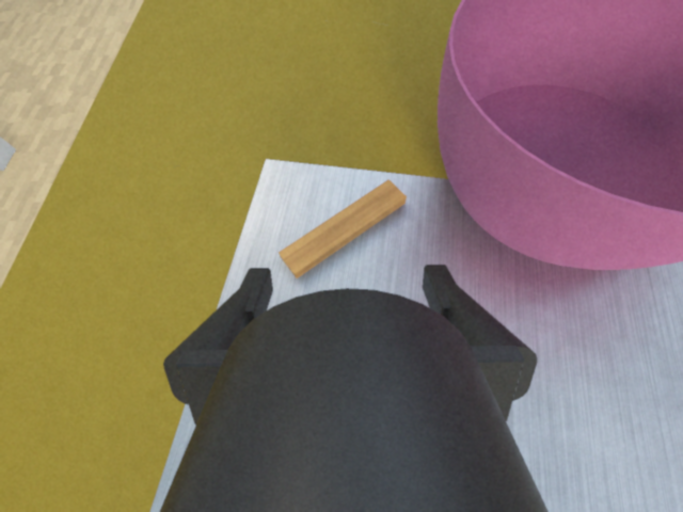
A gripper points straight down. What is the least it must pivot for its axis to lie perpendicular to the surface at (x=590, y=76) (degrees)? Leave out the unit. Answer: 66
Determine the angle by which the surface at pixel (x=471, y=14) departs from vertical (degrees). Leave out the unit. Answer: 2
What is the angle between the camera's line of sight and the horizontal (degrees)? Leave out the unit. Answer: 64
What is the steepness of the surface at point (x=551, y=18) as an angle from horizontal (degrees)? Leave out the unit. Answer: 80
